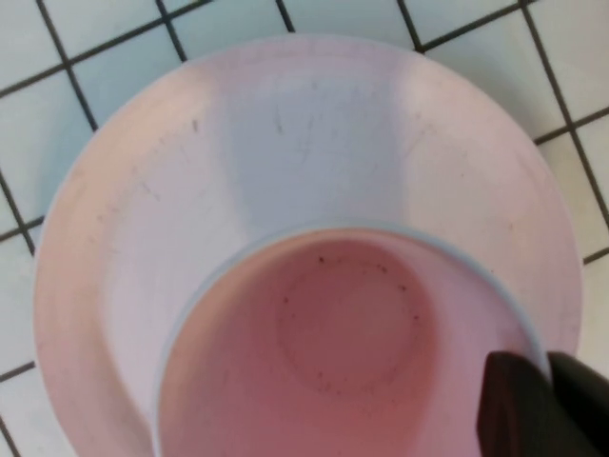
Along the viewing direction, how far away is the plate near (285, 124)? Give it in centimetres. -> 24.8 centimetres
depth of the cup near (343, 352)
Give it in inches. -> 9.3 inches
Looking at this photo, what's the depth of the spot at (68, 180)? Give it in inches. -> 9.6 inches
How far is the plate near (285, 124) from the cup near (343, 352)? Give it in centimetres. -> 10.0 centimetres
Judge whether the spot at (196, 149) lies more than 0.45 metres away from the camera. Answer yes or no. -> no
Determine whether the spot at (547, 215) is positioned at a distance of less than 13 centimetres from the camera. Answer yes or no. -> no
